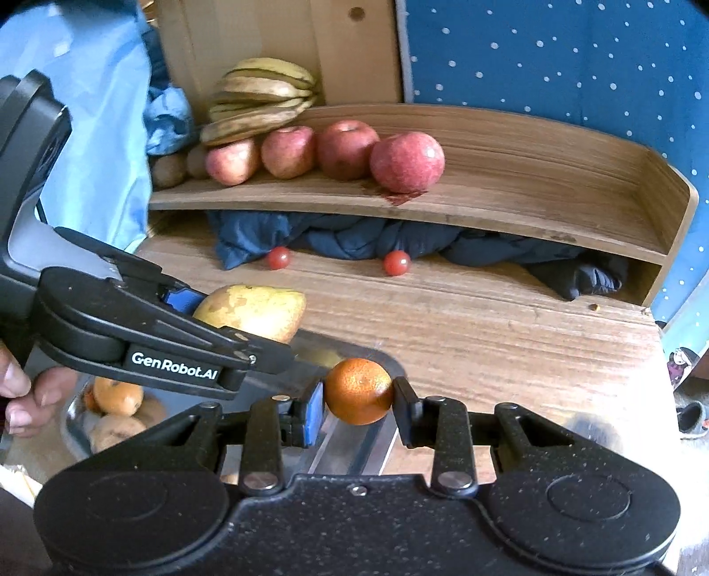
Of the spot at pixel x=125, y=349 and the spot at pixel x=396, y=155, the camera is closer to the spot at pixel x=125, y=349.
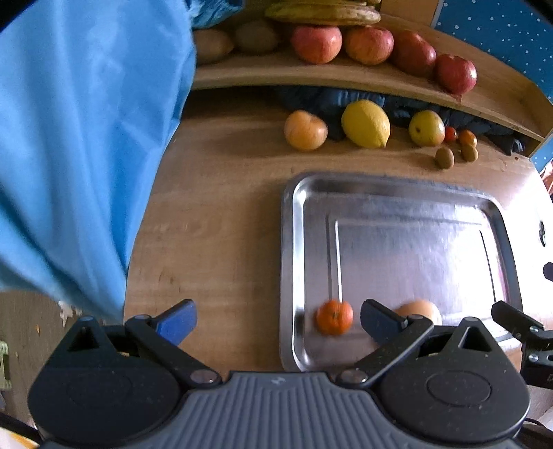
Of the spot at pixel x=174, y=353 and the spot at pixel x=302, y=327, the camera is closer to the spot at pixel x=174, y=353.
